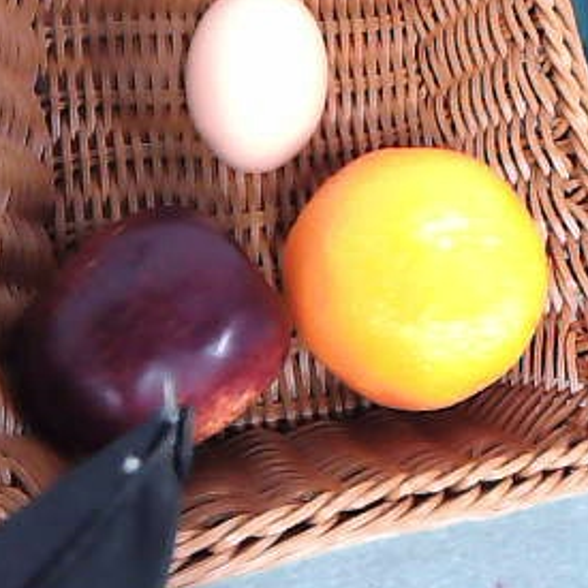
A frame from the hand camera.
Query: A curtain drawn across the picture starting from the right side would cover which first, the dark red fruit at (155, 302) or the egg at (255, 60)?
Result: the egg
Query: Suppose a caption reads 'the dark red fruit at (155, 302) appears on the right side of the egg at (255, 60)'. Is the caption in error?
Result: yes
